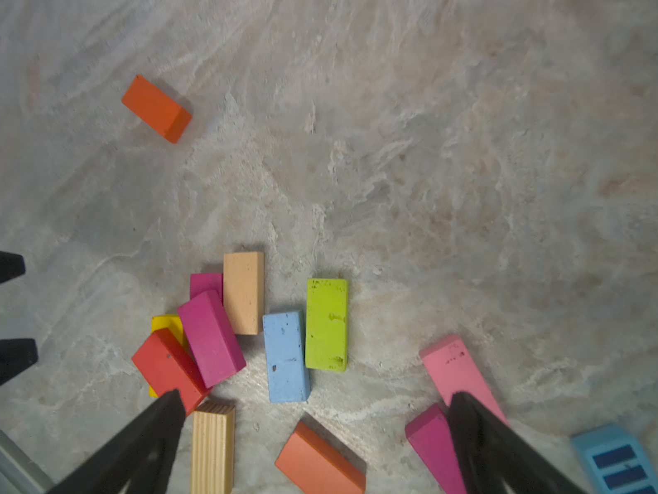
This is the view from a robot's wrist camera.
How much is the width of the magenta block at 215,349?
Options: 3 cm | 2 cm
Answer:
3 cm
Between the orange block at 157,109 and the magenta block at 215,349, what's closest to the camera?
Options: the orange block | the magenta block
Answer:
the magenta block
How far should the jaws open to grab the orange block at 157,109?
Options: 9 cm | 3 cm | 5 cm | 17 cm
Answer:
3 cm
